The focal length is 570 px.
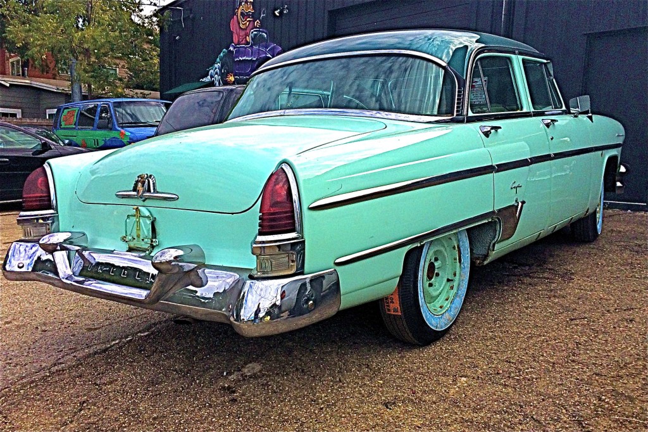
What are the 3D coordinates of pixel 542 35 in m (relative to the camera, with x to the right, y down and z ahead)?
(3.35, -2.77, 8.71)

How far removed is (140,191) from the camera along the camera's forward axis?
2590mm

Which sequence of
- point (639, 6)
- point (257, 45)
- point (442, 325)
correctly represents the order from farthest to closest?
point (257, 45) → point (639, 6) → point (442, 325)

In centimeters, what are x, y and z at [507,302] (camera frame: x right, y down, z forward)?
(122, 58, 378)

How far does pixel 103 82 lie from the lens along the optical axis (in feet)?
63.6

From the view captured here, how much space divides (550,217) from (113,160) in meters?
2.89

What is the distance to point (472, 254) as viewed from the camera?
3.43 metres

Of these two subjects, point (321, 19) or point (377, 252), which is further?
point (321, 19)

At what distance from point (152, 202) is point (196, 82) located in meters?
15.5

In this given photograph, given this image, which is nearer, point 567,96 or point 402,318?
point 402,318

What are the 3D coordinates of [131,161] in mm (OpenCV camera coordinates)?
(-916, -261, 2711)

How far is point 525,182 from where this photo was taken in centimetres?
356

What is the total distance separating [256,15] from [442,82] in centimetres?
1243

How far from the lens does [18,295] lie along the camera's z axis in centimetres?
405

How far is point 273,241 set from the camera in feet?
7.28

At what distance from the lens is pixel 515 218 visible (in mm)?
3480

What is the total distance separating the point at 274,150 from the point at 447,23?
28.1ft

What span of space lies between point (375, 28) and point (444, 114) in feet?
28.5

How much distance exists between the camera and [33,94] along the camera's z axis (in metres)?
25.3

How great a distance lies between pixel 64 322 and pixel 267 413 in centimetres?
180

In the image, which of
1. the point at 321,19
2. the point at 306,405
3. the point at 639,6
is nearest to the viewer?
the point at 306,405

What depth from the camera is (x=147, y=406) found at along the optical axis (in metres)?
2.45

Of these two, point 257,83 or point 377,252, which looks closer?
point 377,252
